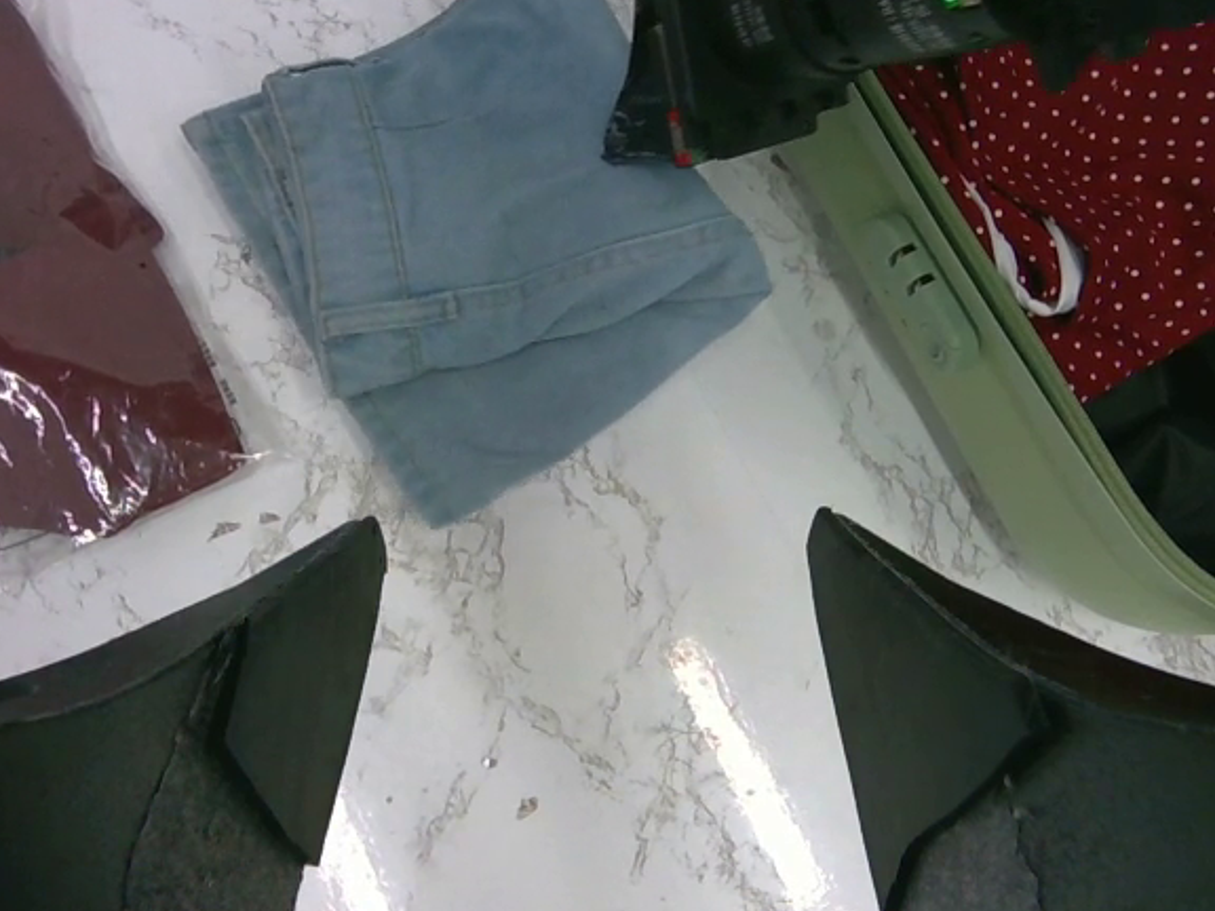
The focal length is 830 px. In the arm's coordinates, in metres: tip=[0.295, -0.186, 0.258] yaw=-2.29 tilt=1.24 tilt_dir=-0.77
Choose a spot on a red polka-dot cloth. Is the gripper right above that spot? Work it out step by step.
Red polka-dot cloth: pixel (1142, 159)
Spot straight below the gripper: (521, 656)
Error right in the picture ≈ 0.297 m
Error up in the picture ≈ 0.233 m
Picture right, in the arm's axes = (cos(yaw), sin(yaw)) = (cos(-2.29), sin(-2.29)) = (-0.659, -0.752)
Picture up, in the arm's axes = (-sin(yaw), cos(yaw)) = (0.752, -0.659)
Move = error right × picture right + error up × picture up = 0.297 × (-0.659, -0.752) + 0.233 × (0.752, -0.659) = (-0.021, -0.377) m
Goal = tip + move = (0.295, -0.186) + (-0.021, -0.377) = (0.274, -0.563) m
Distance to move = √((-0.021)² + (-0.377)²) = 0.378 m
Lined up (within 0.02 m)? 0.378 ≥ 0.02, so no
